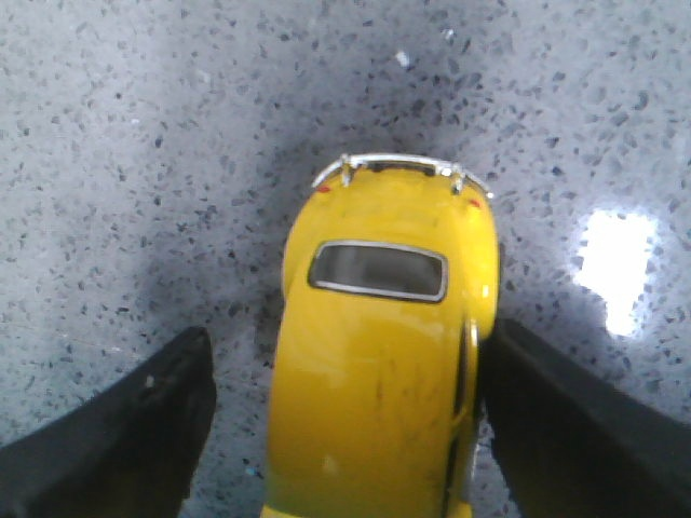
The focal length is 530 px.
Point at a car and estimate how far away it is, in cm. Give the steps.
Position in the image: (390, 280)
Opposite edges: (280, 330), (477, 350)
Apparent span = sqrt((477 - 280)^2 + (350 - 330)^2) = 198 px
Physical span ≈ 3.5 cm
Depth = focal length * physical span / apparent span = 530 * 3.5 / 198 = 9.4 cm
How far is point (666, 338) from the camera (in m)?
0.116
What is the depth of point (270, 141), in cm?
13.3
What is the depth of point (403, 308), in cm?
8.8
